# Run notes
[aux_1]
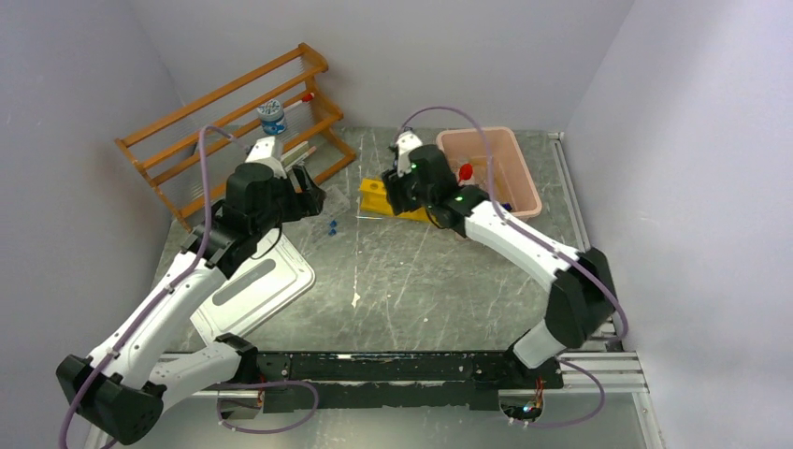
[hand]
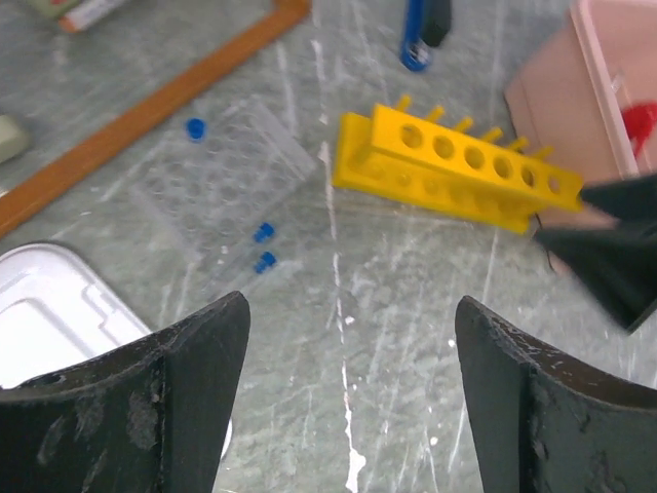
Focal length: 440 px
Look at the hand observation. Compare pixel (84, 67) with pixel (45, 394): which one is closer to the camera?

pixel (45, 394)

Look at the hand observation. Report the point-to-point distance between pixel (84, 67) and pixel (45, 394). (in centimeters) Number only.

39.8

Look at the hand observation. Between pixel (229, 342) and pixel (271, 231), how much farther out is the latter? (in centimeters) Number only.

26.8

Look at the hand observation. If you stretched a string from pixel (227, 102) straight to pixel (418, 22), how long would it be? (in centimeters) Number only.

23.6

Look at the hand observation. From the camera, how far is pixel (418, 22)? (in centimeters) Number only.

48.8

